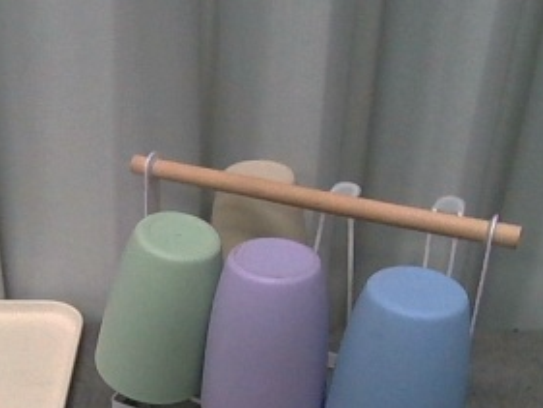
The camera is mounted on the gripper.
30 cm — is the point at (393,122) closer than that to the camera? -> no
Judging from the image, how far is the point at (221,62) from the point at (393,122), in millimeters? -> 153 mm
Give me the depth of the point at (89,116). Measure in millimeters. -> 586 mm
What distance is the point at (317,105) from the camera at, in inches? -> 24.0 in
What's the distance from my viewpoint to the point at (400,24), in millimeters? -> 640 mm
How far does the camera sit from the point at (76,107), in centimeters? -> 58.4 cm
